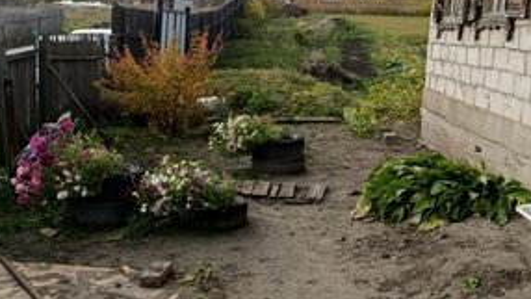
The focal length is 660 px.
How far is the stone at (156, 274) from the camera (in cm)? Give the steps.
Edges: (138, 275), (174, 275)
Real span ≈ 28.8 cm
Span in the image = 174 - 138 = 36 px
Distance from the camera = focal length × real span / span in the image = 660 × 28.8 / 36 = 528.0 cm
